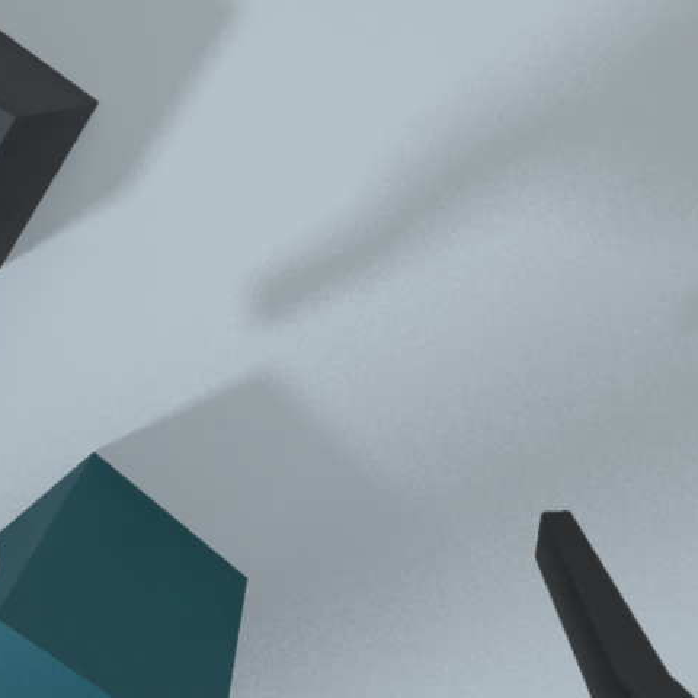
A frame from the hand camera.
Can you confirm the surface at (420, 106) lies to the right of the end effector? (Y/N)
Y.
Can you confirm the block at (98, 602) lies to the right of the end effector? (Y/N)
N.
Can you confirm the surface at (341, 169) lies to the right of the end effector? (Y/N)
Y.
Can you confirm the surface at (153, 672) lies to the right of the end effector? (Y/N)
N.
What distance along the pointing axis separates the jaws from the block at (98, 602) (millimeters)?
14
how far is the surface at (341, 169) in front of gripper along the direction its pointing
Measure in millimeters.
51
